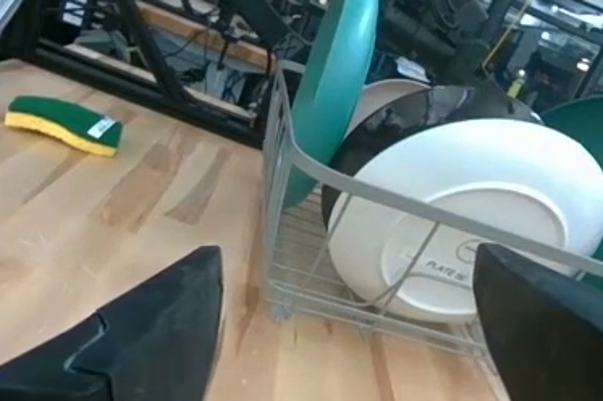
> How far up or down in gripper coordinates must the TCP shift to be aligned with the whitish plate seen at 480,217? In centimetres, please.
down 9.6
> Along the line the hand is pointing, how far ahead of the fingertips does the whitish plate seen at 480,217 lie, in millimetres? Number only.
233
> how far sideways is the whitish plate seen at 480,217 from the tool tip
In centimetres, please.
right 10.2
